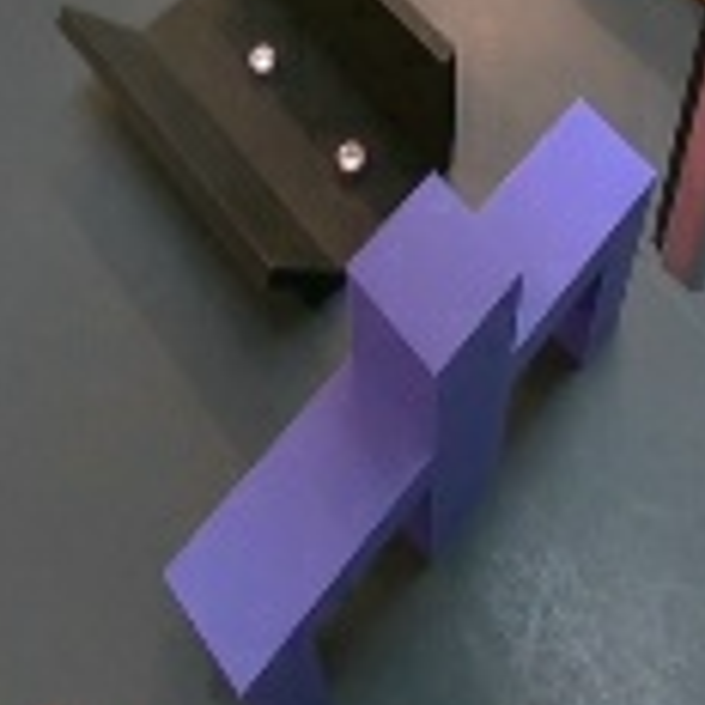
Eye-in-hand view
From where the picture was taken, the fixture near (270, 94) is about 36.5 centimetres away.
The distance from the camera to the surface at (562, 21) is 37.5 centimetres.
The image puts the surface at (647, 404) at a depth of 31.4 centimetres.
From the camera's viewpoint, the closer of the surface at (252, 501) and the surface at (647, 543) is the surface at (252, 501).
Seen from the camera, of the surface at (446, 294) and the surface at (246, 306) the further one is the surface at (246, 306).
